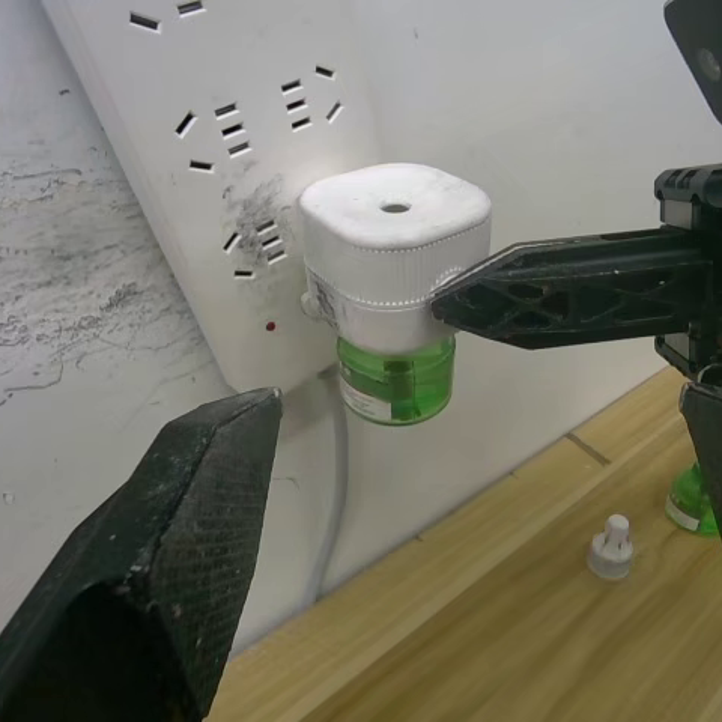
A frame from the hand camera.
In the frame, which way do you look from the small white cap located at 611,545 to find the green liquid bottle: down or up?
Options: down | up
up
Would you say the green liquid bottle is closer to the viewer than the small white cap located at 611,545, or farther from the viewer?
Options: farther | closer
closer
left or right: which way does the small white cap located at 611,545 go to reach the green liquid bottle?
Options: left | right
left
In terms of width, is the small white cap located at 611,545 smaller than 10 millimetres?
Options: Yes | No
No
